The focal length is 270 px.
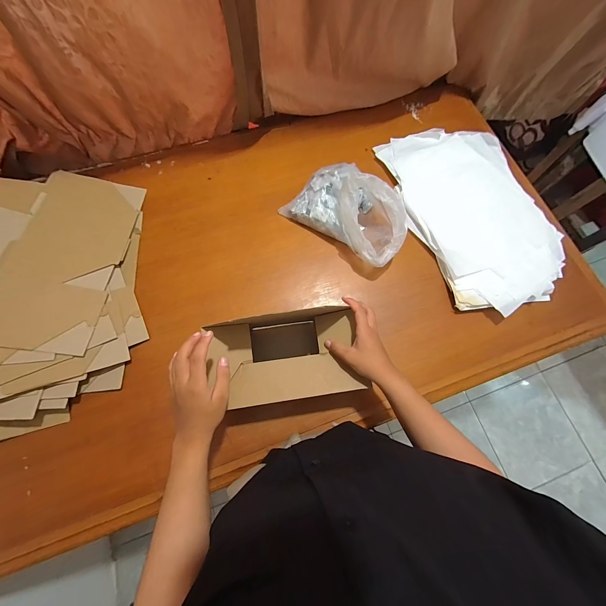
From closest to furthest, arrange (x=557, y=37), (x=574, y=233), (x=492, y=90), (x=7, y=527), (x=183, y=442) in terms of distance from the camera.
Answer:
(x=183, y=442), (x=7, y=527), (x=557, y=37), (x=492, y=90), (x=574, y=233)

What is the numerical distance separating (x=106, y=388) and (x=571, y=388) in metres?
1.848

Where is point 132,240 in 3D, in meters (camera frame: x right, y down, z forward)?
(-0.387, -0.141, 0.618)

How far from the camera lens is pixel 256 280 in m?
0.608

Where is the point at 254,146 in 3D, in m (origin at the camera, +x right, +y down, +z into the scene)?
(-0.129, -0.418, 0.727)

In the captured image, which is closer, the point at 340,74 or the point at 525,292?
the point at 525,292

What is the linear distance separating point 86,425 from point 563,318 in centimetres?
101.1

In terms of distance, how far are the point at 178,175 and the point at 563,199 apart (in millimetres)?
1814

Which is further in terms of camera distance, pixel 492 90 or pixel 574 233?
pixel 574 233

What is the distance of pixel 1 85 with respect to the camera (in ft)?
1.653

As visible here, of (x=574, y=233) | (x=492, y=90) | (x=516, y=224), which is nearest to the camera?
(x=516, y=224)

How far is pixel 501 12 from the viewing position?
0.619 m

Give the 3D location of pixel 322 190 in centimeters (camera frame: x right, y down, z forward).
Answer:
(4.4, -25.2, 60.8)

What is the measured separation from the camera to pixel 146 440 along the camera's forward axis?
521 mm

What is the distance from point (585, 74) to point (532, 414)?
4.341ft

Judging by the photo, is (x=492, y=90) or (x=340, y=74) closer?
(x=340, y=74)

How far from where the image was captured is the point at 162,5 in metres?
0.441

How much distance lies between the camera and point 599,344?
137.6 cm

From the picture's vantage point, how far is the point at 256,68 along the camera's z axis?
0.565 metres

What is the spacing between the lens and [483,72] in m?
0.750

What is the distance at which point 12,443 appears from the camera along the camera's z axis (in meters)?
0.499

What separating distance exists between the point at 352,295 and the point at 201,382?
0.364m

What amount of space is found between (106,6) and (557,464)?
6.590ft
